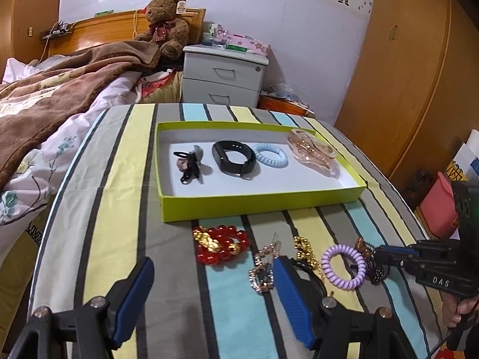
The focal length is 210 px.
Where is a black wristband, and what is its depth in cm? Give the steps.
Location: (226, 165)
Edge pixels: (212, 154), (255, 160)
Apparent span = sqrt((255 - 212)^2 + (160 - 154)^2) = 43 px
Physical span ≈ 5.6 cm
Distance from the camera = focal length * physical span / apparent span = 210 * 5.6 / 43 = 27.3 cm
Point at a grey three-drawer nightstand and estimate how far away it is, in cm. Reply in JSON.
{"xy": [216, 75], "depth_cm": 88.2}
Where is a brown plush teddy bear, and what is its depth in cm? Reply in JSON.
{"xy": [168, 30], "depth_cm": 83.9}
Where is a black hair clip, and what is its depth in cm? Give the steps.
Location: (189, 160)
Edge pixels: (178, 167), (200, 161)
Apparent span = sqrt((200 - 178)^2 + (167 - 161)^2) = 23 px
Physical span ≈ 2.7 cm
Distance from the camera = focal length * physical span / apparent span = 210 * 2.7 / 23 = 24.7 cm
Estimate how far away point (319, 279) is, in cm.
17.8
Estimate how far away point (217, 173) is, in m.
0.26
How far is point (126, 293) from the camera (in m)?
0.08
